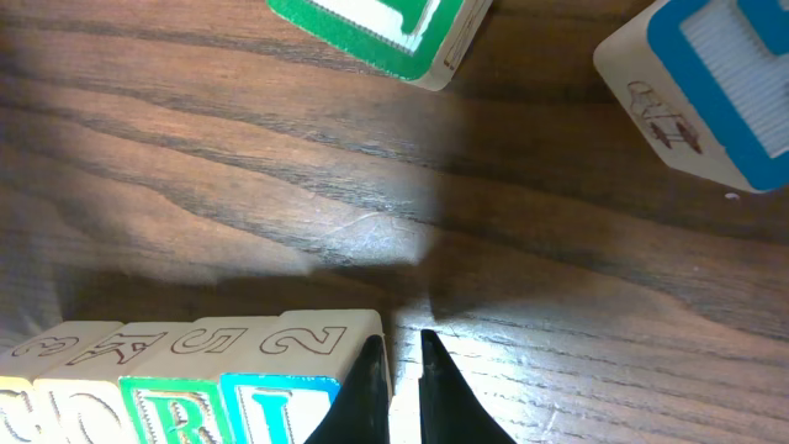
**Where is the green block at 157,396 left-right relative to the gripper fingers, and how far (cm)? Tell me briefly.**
5.2 cm to the left, more or less.

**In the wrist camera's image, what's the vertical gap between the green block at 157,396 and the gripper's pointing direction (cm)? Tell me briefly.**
Shift 0.2 cm down to line up.

